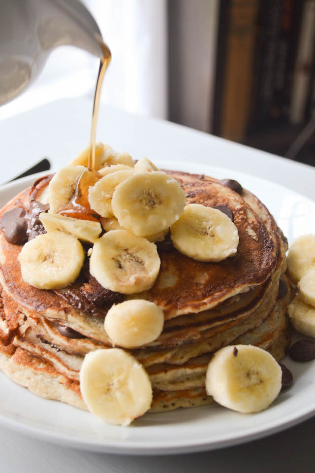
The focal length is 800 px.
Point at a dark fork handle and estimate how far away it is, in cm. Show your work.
Pixel: (34, 169)
Edge pixels: (8, 182), (49, 162)
Size in pixels = √((49 − 8)² + (182 − 162)²) = 46 px
Real size ≈ 2.8 cm
Depth = focal length × real size ÷ size in pixels = 800 × 2.8 ÷ 46 = 48.7 cm
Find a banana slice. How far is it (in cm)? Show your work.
Pixel: (115, 386)
Edge pixels: (89, 352), (139, 416)
Size in pixels = √((139 − 89)² + (416 − 352)²) = 81 px
Real size ≈ 3.2 cm
Depth = focal length × real size ÷ size in pixels = 800 × 3.2 ÷ 81 = 31.6 cm
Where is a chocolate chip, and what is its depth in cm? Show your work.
Pixel: (69, 332)
Edge pixels: (57, 327), (84, 338)
Size in pixels = √((84 − 57)² + (338 − 327)²) = 29 px
Real size ≈ 1.2 cm
Depth = focal length × real size ÷ size in pixels = 800 × 1.2 ÷ 29 = 33.1 cm
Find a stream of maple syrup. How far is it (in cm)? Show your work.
Pixel: (89, 174)
Edge pixels: (78, 217), (105, 45)
Size in pixels = √((105 − 78)² + (217 − 45)²) = 174 px
Real size ≈ 7.7 cm
Depth = focal length × real size ÷ size in pixels = 800 × 7.7 ÷ 174 = 35.4 cm
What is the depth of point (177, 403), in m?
0.33
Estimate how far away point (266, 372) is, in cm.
32.1
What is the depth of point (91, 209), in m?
0.35
